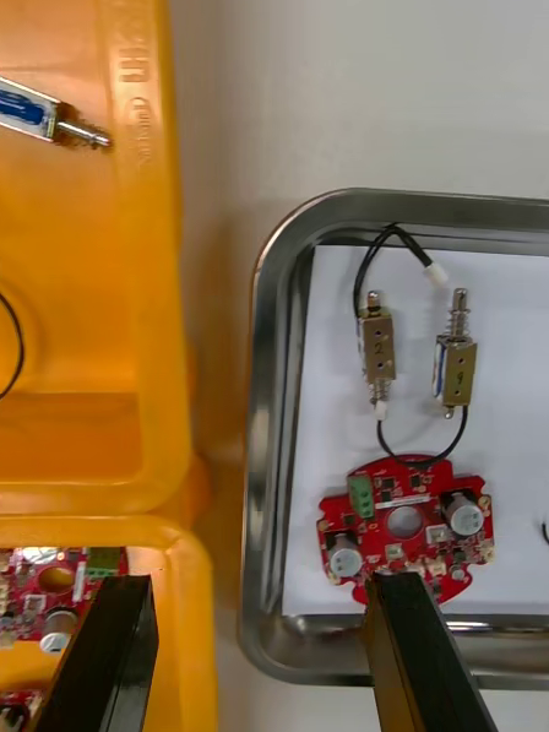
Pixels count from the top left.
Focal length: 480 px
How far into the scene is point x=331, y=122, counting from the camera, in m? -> The depth is 0.193 metres.
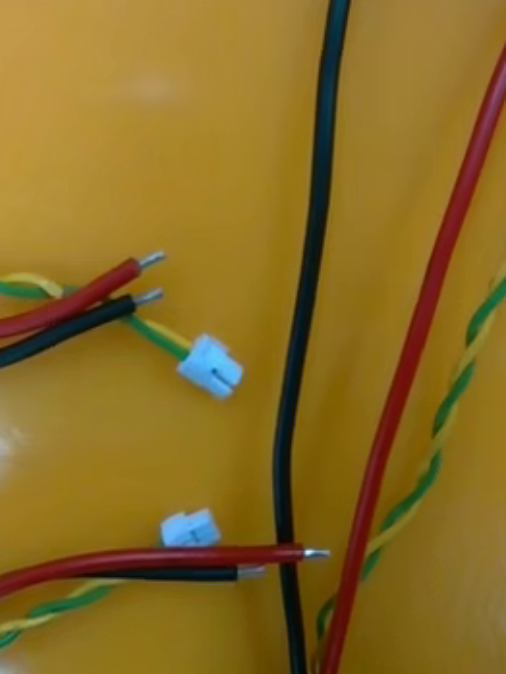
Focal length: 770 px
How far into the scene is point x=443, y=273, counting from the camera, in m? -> The depth is 0.078 metres.
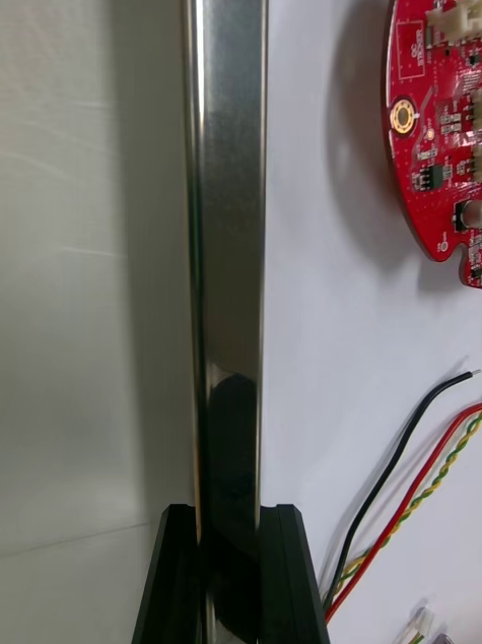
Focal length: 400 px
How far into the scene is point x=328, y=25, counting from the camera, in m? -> The depth is 0.093 metres.
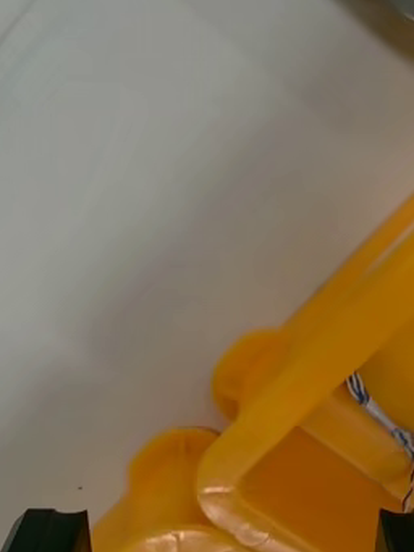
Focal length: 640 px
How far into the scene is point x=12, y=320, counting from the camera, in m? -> The depth is 0.267 metres.
